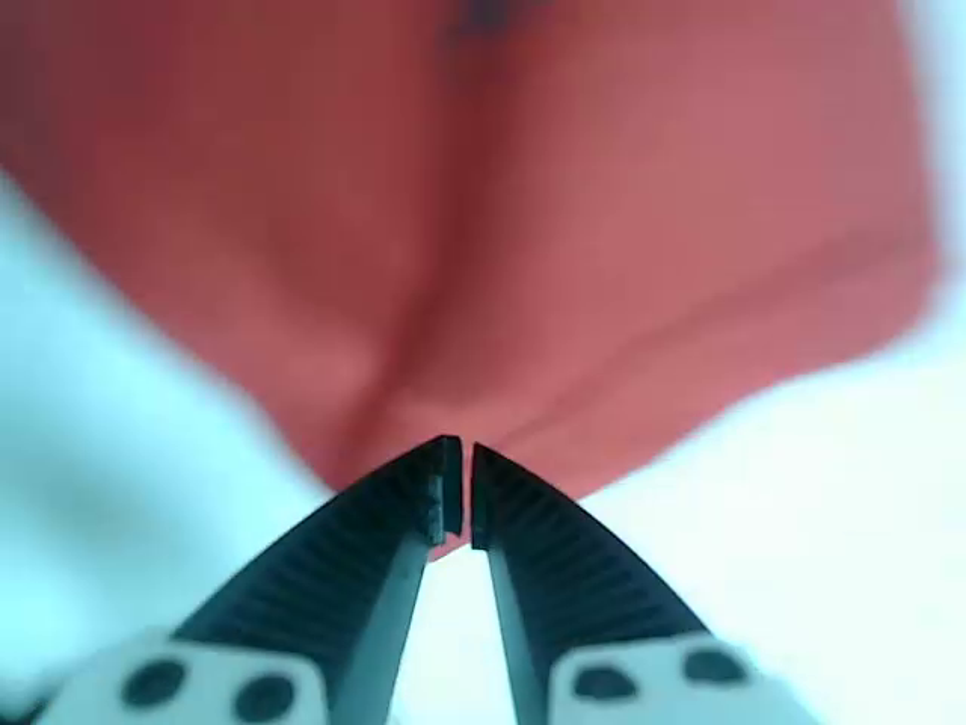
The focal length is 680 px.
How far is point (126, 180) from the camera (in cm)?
15.4
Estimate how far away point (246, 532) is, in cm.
19.2
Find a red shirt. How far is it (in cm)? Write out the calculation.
Position in the image: (498, 227)
Edges: (79, 249), (936, 249)
Size in pixels = 936 − 79 = 857 px
Actual size ≈ 20.0 cm
Distance = focal length × actual size ÷ size in pixels = 680 × 20.0 ÷ 857 = 15.9 cm
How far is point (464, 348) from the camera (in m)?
0.169
